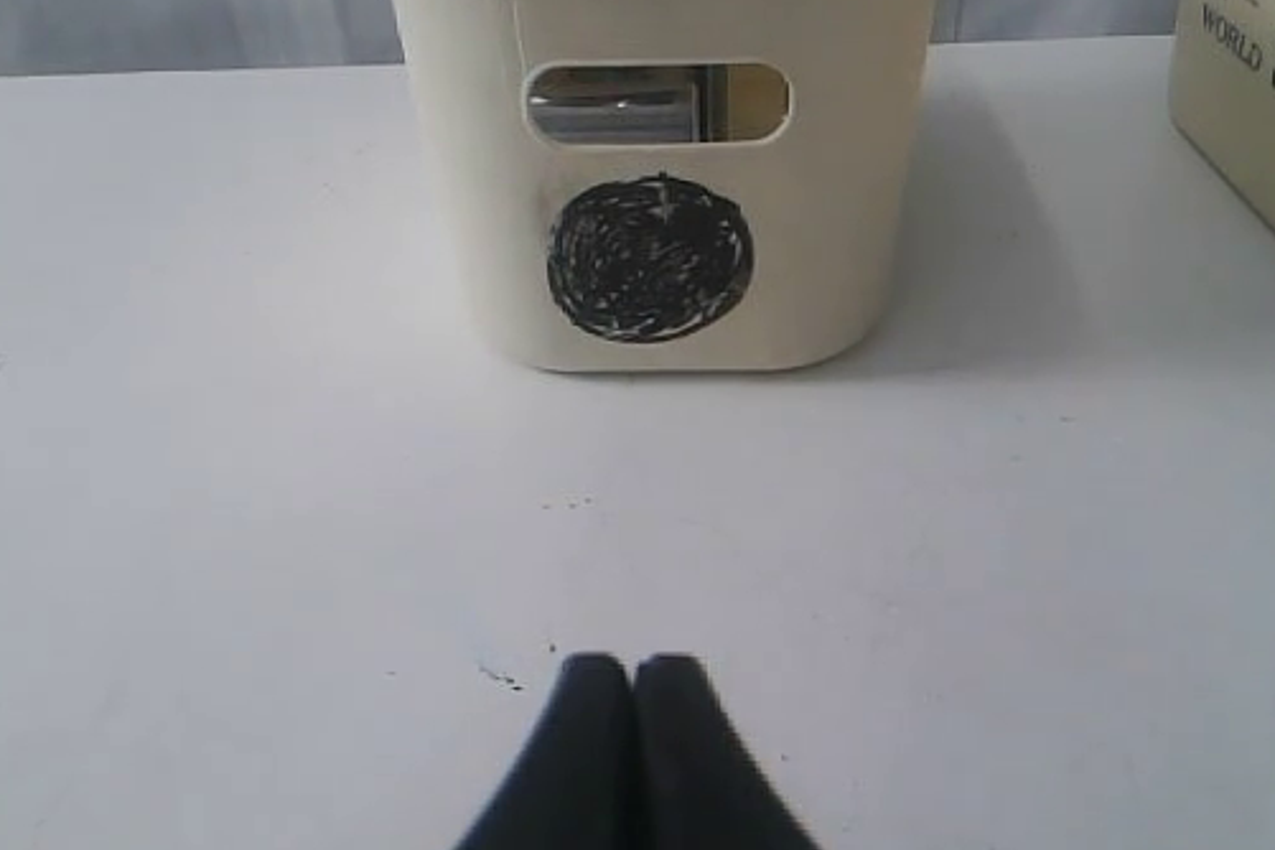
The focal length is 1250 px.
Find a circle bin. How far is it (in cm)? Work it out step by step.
Location: (734, 250)
Edges: (418, 114), (917, 114)
Size in pixels = 917 − 418 = 499 px
Actual size ≈ 15.7 cm
Distance = focal length × actual size / size in pixels = 1250 × 15.7 / 499 = 39.3 cm
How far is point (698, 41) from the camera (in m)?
0.355
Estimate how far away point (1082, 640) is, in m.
0.334
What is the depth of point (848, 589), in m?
0.352
